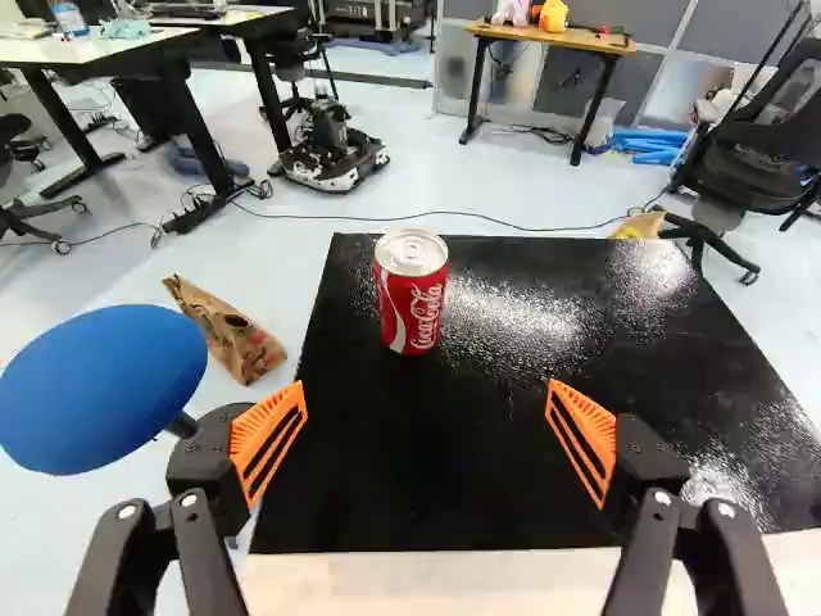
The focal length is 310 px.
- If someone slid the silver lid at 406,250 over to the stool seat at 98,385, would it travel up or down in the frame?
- down
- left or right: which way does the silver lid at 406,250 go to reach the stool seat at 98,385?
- left
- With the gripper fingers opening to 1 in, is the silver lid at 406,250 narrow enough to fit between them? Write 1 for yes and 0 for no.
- 0
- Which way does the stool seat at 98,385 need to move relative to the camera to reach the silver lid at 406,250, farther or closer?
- closer
